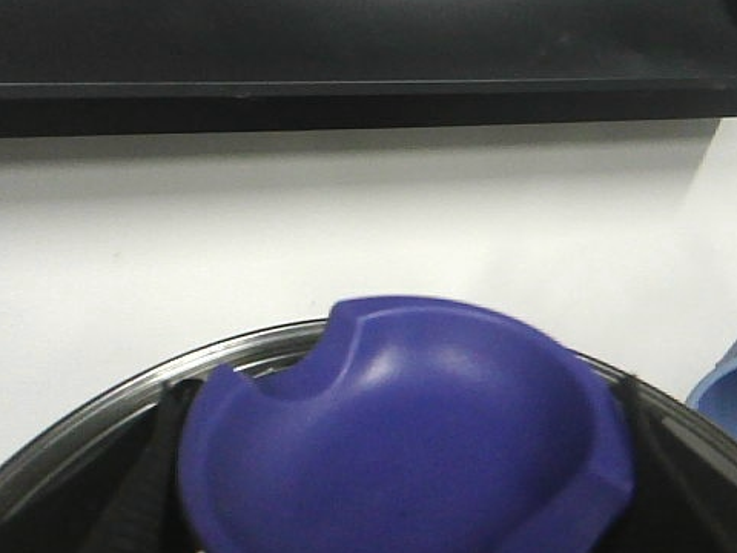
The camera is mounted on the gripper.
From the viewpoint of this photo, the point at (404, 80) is 35.1 centimeters away.
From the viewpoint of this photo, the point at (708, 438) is 15.4 centimeters away.
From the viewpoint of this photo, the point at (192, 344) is 42.7 centimeters away.
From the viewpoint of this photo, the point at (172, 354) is 42.6 centimeters away.
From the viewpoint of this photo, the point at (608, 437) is 10.1 centimeters away.
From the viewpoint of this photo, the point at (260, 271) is 42.3 centimeters away.
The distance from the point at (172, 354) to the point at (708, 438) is 32.4 centimeters.
